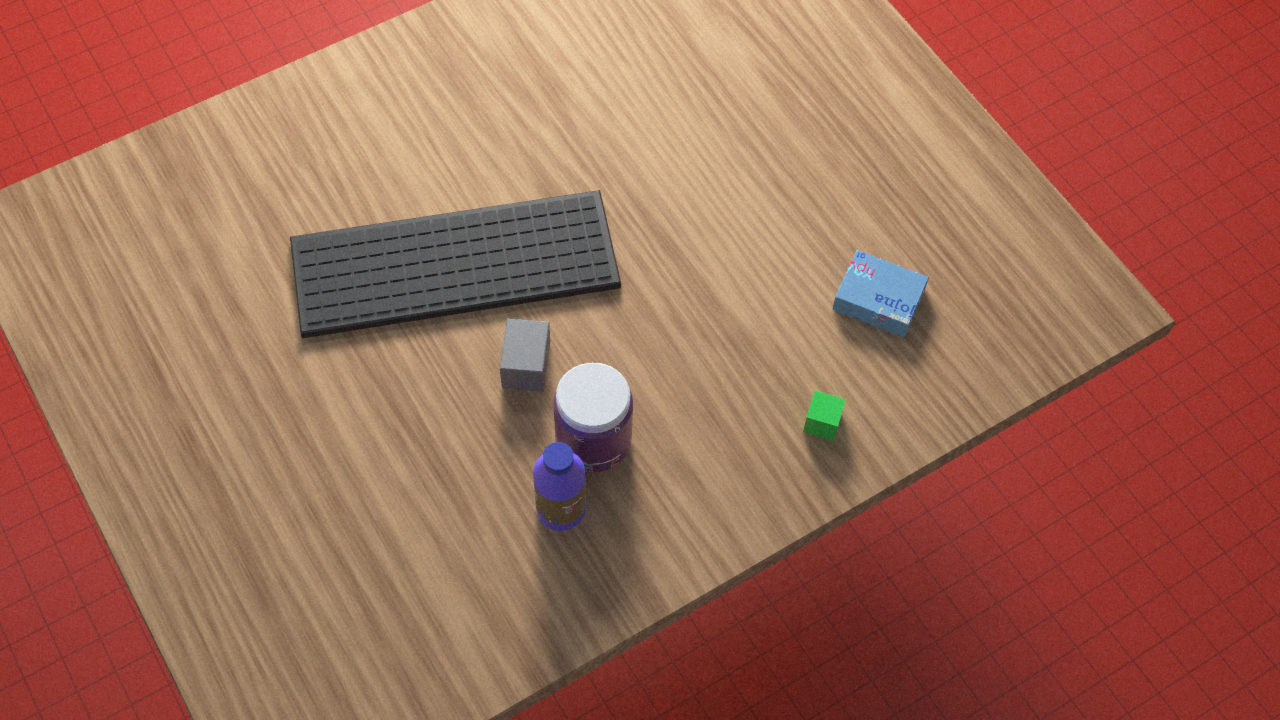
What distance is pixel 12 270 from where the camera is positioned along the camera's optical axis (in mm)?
1798

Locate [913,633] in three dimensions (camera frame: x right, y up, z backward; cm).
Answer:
(40.6, -40.6, -237.6)

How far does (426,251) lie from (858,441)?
52.6 centimetres

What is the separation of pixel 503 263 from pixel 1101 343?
0.674m

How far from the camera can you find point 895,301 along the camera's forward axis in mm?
1770

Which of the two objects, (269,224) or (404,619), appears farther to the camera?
(269,224)

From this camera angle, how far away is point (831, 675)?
2342mm

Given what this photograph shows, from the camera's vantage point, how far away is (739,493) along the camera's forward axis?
66.22 inches

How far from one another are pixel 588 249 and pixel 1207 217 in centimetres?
140.9

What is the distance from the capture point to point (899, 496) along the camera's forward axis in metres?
2.485

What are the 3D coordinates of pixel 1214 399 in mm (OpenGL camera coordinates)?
(927, -64, -2581)

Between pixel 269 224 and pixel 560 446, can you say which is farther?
pixel 269 224

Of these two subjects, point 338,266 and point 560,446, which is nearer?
point 560,446

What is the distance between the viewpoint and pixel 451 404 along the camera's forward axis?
172.7cm

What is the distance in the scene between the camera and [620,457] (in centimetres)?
168.0

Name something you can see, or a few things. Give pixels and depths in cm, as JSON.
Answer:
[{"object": "keyboard", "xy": [452, 263], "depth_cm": 179.4}, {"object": "bottle", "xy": [559, 487], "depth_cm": 157.6}]

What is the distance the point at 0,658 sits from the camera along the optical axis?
7.639 feet

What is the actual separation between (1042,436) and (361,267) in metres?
1.233
